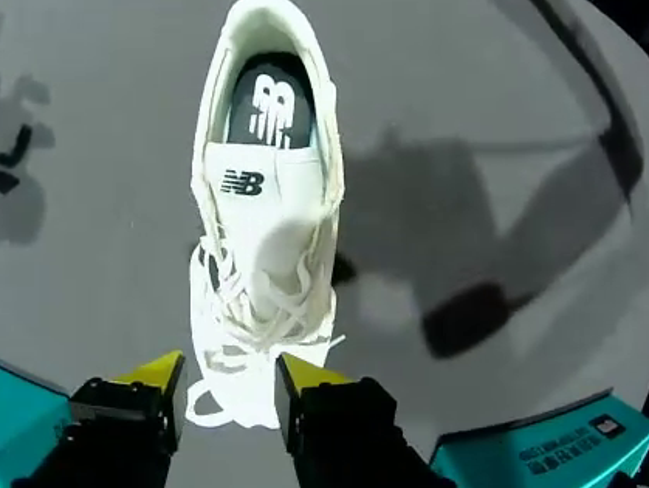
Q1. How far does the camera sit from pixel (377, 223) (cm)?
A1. Roughly 26.8 centimeters.

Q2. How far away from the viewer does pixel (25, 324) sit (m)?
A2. Roughly 0.232 meters.

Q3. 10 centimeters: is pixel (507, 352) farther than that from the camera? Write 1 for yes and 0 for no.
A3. 1

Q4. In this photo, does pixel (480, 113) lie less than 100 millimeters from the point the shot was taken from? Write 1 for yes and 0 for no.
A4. 0

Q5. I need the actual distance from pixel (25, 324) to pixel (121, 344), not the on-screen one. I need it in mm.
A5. Roughly 130 millimeters.

